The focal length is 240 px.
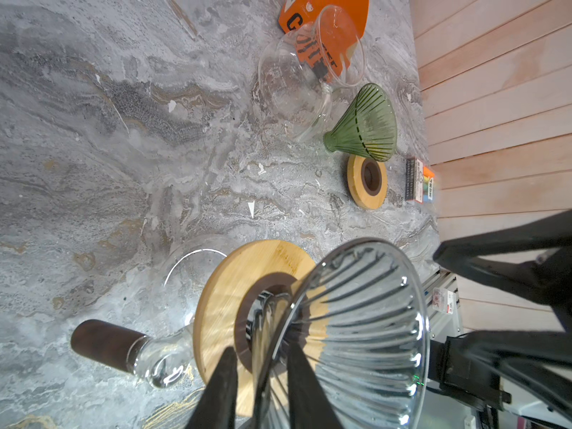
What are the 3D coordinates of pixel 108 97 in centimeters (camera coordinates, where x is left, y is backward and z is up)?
(15.7, -20.0, 9.7)

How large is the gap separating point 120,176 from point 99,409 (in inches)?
7.21

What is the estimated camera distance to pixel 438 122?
680mm

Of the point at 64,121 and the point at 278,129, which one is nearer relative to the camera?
the point at 64,121

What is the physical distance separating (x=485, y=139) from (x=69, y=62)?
77.9cm

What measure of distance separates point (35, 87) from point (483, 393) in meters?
0.62

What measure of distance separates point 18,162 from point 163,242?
0.12m

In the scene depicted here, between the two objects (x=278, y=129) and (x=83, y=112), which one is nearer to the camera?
(x=83, y=112)

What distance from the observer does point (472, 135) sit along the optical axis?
0.64 meters

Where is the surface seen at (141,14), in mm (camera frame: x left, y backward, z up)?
(140, -223, 180)

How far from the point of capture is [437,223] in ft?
2.36

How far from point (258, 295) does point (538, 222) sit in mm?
145

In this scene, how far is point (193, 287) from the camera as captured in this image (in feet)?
0.78

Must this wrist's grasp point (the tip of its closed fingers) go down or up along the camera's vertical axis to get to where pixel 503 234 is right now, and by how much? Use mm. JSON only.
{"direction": "up", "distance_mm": 44}

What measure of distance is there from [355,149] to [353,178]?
0.06 m

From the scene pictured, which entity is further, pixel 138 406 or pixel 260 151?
pixel 260 151

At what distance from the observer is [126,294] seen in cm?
19.8

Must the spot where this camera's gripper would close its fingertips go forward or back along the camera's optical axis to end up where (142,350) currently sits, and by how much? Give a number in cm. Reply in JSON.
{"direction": "forward", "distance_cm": 3.2}

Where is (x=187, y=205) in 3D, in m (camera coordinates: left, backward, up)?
(0.102, -0.239, 0.009)

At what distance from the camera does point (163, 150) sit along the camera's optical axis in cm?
22.8

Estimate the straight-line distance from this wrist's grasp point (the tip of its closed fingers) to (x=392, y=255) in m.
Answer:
0.08

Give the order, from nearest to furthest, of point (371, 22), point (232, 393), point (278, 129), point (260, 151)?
1. point (232, 393)
2. point (260, 151)
3. point (278, 129)
4. point (371, 22)

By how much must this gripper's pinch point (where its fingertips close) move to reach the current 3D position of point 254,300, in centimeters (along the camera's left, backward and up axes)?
(0.9, -5.2, 0.5)

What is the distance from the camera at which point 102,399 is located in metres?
0.18

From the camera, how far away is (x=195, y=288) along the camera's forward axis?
0.24 metres

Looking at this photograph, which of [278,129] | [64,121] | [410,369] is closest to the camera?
[410,369]

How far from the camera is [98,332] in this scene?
0.14 meters
